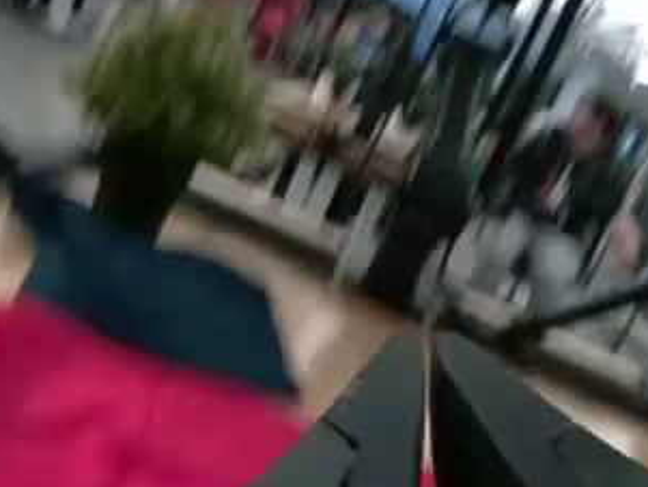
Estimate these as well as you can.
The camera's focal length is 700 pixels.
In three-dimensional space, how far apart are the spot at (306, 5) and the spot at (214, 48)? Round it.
They're about 366 centimeters apart.
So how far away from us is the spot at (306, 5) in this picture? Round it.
Depth: 405 centimeters.
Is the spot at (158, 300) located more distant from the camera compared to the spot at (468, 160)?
no
